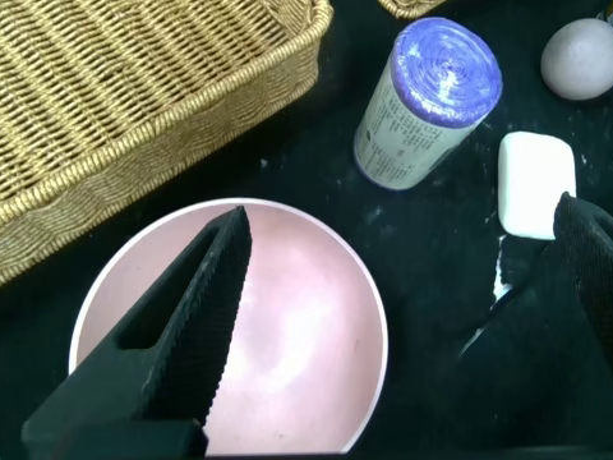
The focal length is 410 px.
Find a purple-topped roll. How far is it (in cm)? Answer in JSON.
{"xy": [437, 93], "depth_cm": 21.4}
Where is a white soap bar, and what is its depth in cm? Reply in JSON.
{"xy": [537, 164], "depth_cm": 33.1}
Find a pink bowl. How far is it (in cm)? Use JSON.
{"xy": [304, 372], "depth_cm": 26.7}
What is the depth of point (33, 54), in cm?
27.5
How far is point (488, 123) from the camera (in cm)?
35.5
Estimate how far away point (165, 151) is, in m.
0.250
